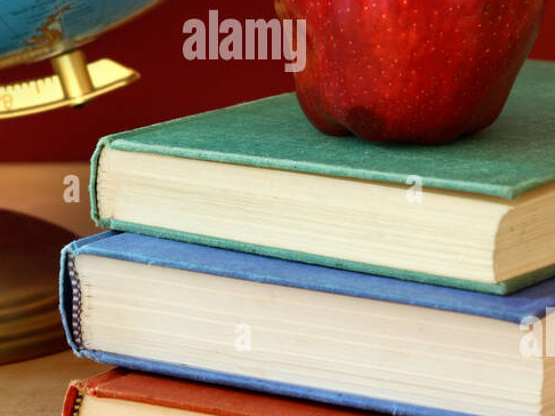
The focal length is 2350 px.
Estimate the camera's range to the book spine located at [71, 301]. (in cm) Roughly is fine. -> About 69cm from the camera.
